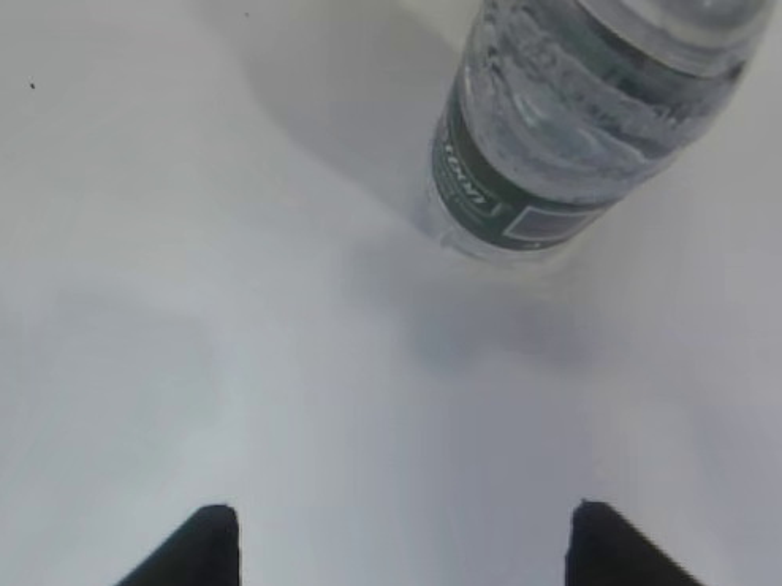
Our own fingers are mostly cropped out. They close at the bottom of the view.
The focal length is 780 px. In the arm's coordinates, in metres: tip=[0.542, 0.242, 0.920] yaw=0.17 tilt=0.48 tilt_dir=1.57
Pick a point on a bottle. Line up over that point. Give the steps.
Bottle: at (577, 95)
Going straight down, the gripper lands at: (362, 493)
Gap right in the picture ≈ 0.036 m
Gap up in the picture ≈ 0.086 m
Picture right, in the arm's axes = (cos(yaw), sin(yaw)) = (cos(0.17), sin(0.17)) = (0.986, 0.169)
Picture up, in the arm's axes = (-sin(yaw), cos(yaw)) = (-0.169, 0.986)
Move = gap right × picture right + gap up × picture up = 0.036 × (0.986, 0.169) + 0.086 × (-0.169, 0.986) = (0.021, 0.091) m
Goal = tip + move = (0.542, 0.242) + (0.021, 0.091) = (0.563, 0.333) m
Length of the move = √(0.021² + 0.091²) = 0.093 m
Lined up already (within 0.02 m)? 0.093 ≥ 0.02, so no
